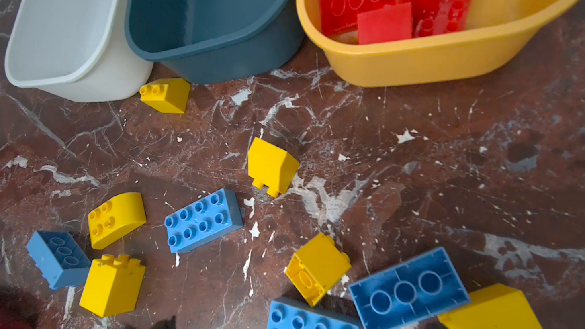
Q1. To make space for a caption beside the blue lego at 209,217, away from the blue brick at 418,289, should the image be padded on the right or left edge?
A1. Left

Q2. If the camera were pointing due north, would the blue lego at 209,217 be east or west of the yellow brick at 496,324?
A2. West

Q3. If they were exactly equal in size, which would fill more of the frame: the blue lego at 209,217 or the yellow brick at 496,324?
A3. The yellow brick

Q4. Suppose a sheet of paper hides the photo's left half. Would most of the yellow brick at 496,324 be hidden?
A4. No

